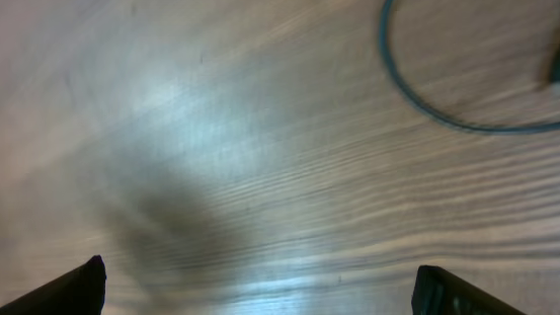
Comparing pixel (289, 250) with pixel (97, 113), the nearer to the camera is pixel (289, 250).
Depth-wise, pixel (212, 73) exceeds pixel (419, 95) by 77 millimeters.
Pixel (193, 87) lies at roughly 381 millimeters from the camera.
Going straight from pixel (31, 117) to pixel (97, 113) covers 160 millimeters.
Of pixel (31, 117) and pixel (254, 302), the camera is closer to pixel (254, 302).
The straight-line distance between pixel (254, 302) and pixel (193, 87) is 269 millimeters.
